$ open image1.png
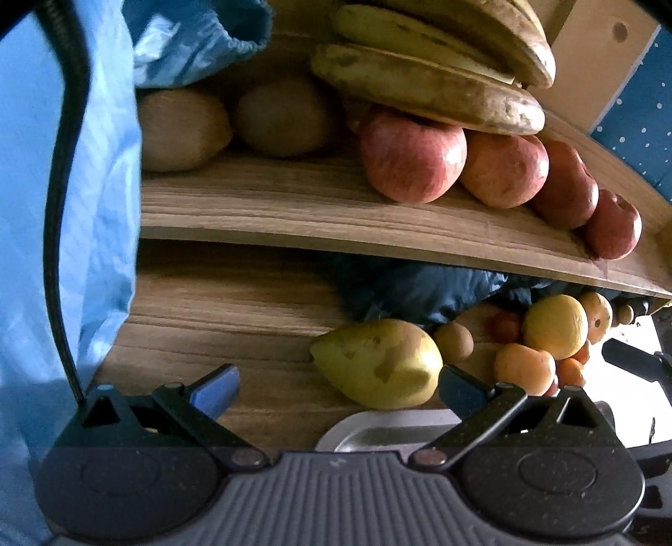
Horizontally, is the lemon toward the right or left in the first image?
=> right
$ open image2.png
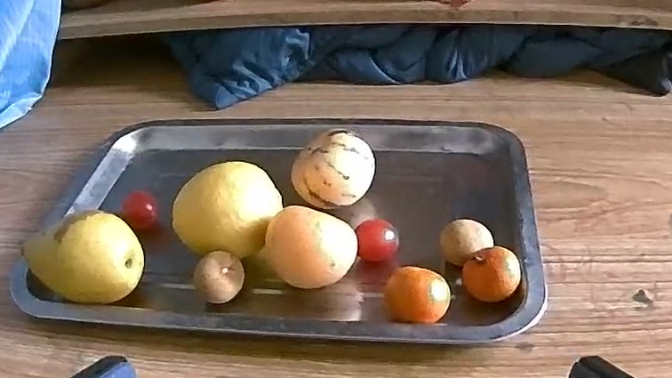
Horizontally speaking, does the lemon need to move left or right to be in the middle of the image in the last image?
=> right
